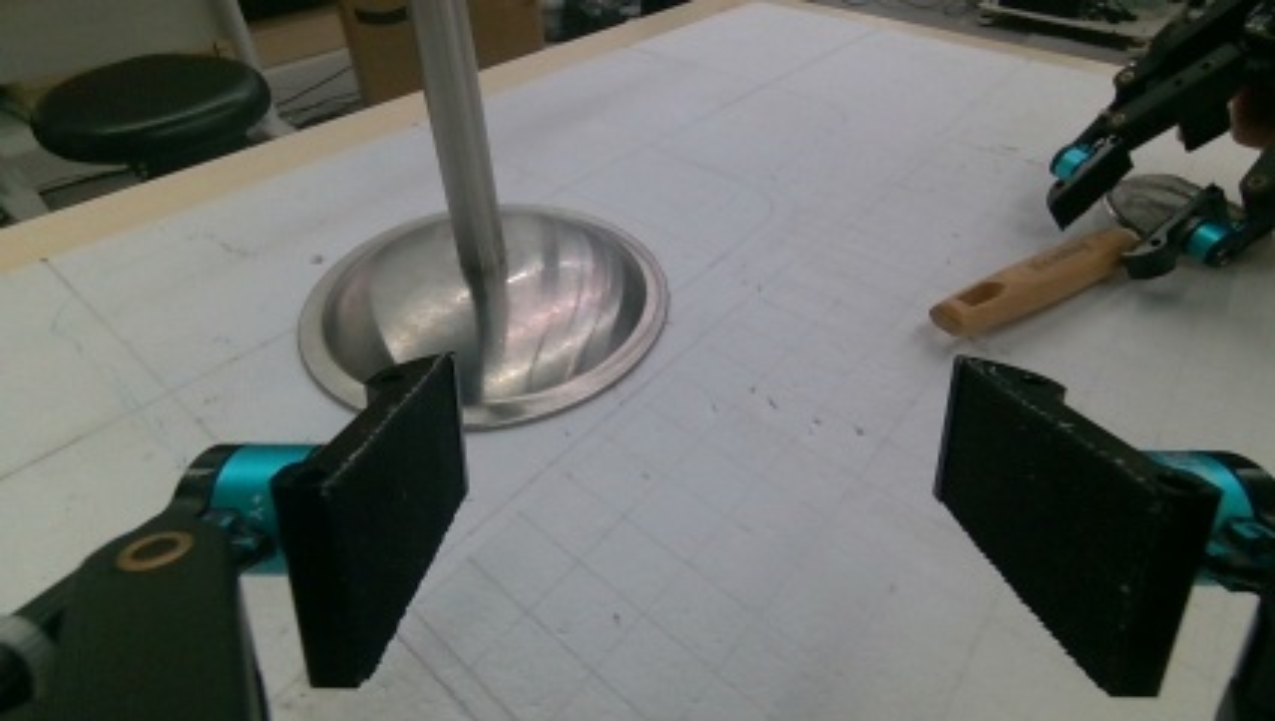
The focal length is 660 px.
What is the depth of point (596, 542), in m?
0.19
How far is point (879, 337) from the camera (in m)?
0.26
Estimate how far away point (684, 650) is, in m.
0.17
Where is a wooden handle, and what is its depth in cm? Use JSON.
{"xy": [1059, 271], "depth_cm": 26.2}
